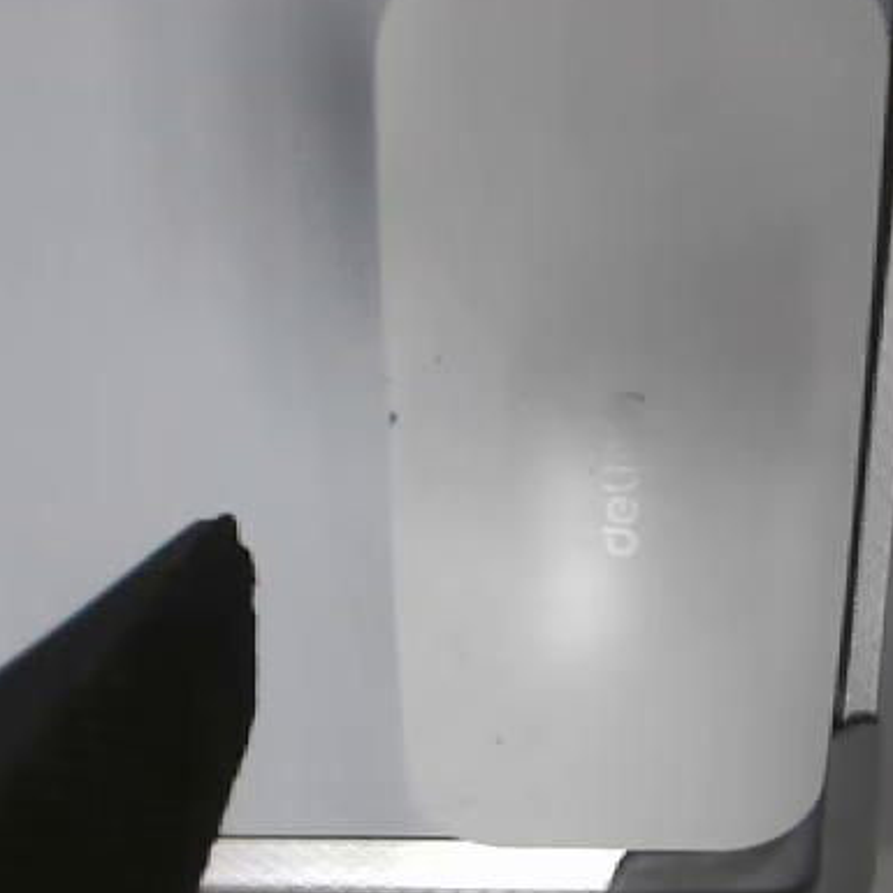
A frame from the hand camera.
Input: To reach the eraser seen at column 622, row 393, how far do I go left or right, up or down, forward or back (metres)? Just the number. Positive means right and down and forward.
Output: (0.006, -0.003, 0.040)
